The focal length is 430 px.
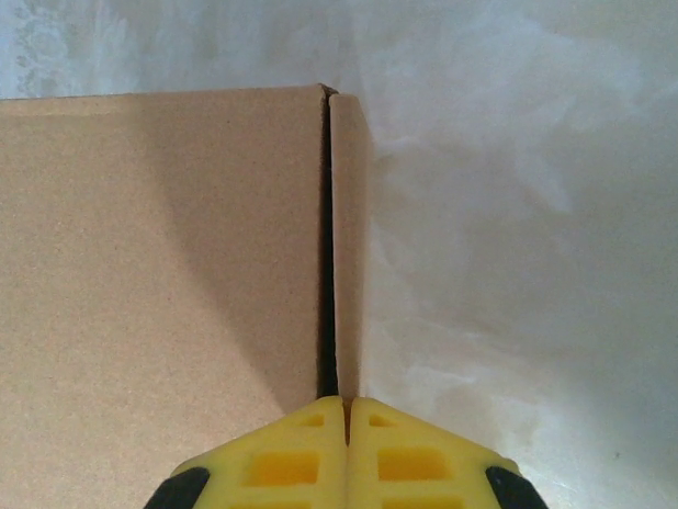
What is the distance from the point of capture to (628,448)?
0.298ft

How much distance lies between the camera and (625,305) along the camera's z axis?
0.09m

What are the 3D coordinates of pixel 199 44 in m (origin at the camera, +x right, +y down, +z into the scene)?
(-0.065, -0.098, 0.202)

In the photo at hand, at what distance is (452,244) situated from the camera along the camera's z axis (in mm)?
118

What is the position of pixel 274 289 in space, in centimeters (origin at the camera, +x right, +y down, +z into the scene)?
(-1.4, 0.8, 9.8)

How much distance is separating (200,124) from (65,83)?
0.32 metres

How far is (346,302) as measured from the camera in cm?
9.7

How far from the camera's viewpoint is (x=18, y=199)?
0.11m

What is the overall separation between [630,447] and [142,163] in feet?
0.42

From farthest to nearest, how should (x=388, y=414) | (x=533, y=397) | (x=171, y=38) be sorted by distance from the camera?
(x=171, y=38) > (x=533, y=397) > (x=388, y=414)

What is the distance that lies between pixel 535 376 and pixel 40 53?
47.2cm

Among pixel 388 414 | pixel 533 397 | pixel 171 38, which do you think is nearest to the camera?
pixel 388 414

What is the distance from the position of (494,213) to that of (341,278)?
4.4 cm

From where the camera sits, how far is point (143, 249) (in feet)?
0.35

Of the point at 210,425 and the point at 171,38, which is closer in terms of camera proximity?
the point at 210,425

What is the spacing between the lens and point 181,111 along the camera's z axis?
0.10 m

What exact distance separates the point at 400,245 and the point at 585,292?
2.01 inches

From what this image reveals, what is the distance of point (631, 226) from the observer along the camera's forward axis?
0.09 m

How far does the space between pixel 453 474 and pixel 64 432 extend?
113 millimetres

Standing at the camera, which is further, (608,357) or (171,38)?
(171,38)

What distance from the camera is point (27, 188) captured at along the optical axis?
113mm

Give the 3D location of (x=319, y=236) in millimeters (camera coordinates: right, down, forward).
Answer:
(-4, -4, 94)

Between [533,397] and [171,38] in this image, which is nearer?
[533,397]
